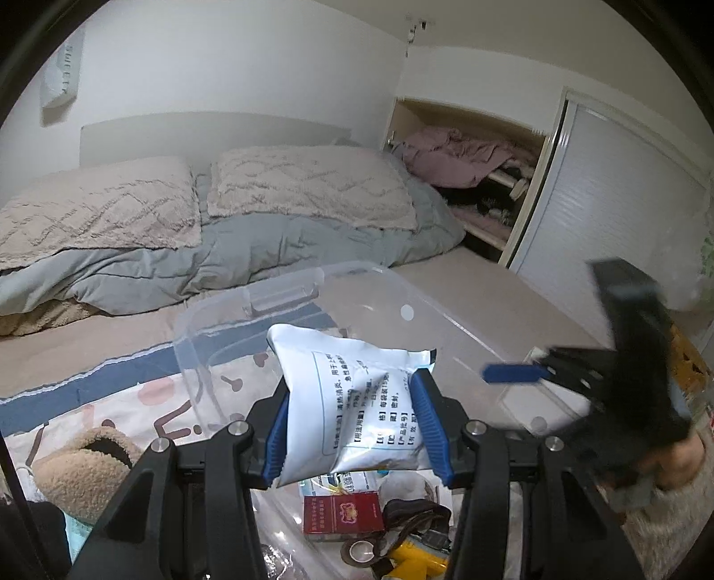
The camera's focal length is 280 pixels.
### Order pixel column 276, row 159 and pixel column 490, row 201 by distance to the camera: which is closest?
Pixel column 276, row 159, I think.

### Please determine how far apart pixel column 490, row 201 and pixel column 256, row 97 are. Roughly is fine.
Roughly 110 cm.

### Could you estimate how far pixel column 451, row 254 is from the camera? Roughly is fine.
Around 101 cm.

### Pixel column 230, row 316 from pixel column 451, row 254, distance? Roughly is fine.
Roughly 92 cm in a straight line.

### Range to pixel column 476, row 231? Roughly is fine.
Depth: 108 cm.

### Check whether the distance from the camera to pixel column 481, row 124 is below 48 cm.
no

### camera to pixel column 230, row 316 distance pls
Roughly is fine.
It's roughly 26 cm from the lens.

